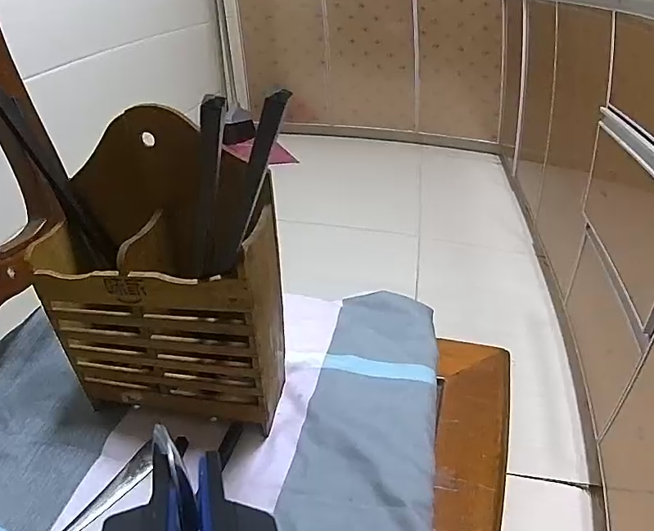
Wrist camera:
The estimated depth of the spot at pixel (385, 7) from the camera is 188 cm.
The 3D distance between the spot at pixel (16, 130) and the spot at pixel (340, 389) comes to 28 cm.
The depth of the spot at pixel (191, 412) is 31 cm.
